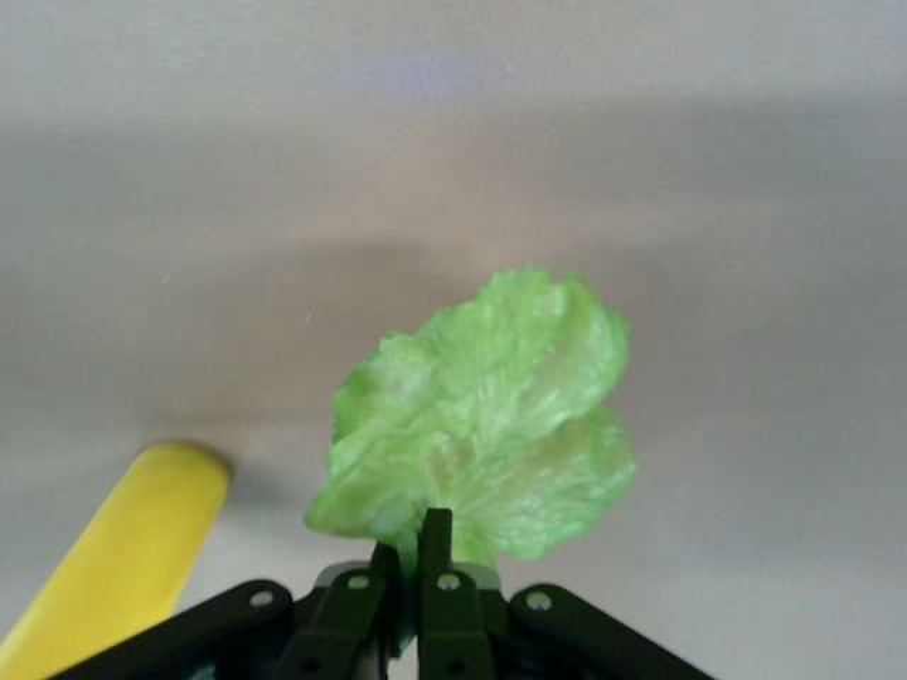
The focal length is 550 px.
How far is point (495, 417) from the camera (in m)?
0.15
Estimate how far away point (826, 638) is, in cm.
34.5
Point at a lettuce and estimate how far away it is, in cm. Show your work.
Position in the image: (474, 417)
Opposite edges: (334, 426), (610, 412)
Span in the image = sqrt((610 - 334)^2 + (426 - 412)^2) = 276 px
Actual span: about 8.0 cm
Distance = focal length * actual span / span in the image = 550 * 8.0 / 276 = 15.9 cm
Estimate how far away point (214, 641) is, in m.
0.10
